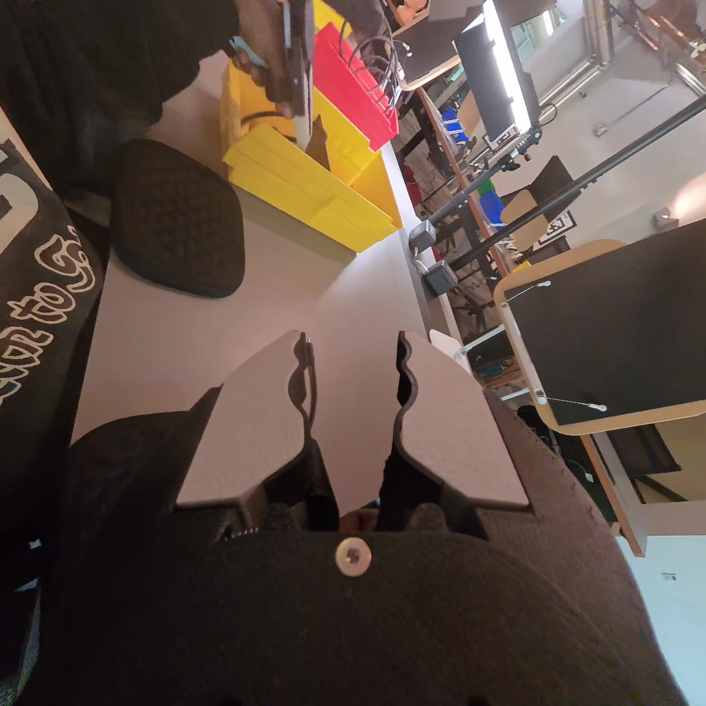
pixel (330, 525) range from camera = 12 in
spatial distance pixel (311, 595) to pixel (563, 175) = 89 in
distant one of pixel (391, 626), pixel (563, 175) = Pixel (563, 175)
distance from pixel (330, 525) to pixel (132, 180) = 16 in
